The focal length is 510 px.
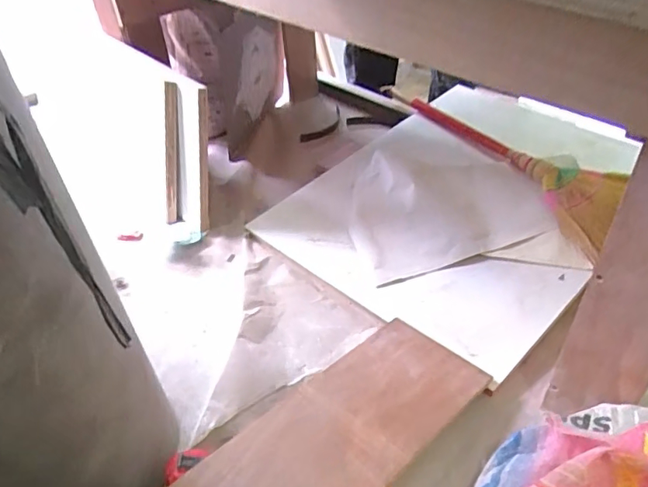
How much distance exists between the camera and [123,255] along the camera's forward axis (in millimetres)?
1055

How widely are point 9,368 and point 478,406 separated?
0.578 meters

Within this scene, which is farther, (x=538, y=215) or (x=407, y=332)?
(x=538, y=215)

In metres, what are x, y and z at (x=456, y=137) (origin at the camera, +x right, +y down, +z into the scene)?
(0.322, -0.250, 1.254)

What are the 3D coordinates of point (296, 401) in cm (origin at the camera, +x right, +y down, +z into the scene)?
(-3.8, 21.8, 68.7)

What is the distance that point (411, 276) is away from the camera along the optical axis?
36.21 inches

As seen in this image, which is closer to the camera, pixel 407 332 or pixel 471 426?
pixel 471 426

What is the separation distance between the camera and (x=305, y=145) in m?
1.368

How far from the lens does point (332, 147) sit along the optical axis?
1374 mm

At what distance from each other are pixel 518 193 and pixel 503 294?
0.289 m

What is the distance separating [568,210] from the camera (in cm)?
99.8

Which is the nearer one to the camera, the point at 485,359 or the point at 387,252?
the point at 485,359

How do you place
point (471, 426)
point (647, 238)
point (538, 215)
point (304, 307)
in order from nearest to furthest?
point (647, 238) < point (471, 426) < point (304, 307) < point (538, 215)

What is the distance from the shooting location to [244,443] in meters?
0.628

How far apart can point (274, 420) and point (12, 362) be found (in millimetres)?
332

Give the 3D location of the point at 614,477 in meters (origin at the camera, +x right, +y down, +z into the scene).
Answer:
(0.318, 0.255, 0.522)

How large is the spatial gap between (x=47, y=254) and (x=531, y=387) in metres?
0.657

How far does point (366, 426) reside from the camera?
65.0 centimetres

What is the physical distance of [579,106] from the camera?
0.467 m

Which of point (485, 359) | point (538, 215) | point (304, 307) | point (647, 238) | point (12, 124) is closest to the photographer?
point (12, 124)

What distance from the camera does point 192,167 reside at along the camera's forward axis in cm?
104.6

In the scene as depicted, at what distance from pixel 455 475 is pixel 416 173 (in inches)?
24.36

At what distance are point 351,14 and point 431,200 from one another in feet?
1.641
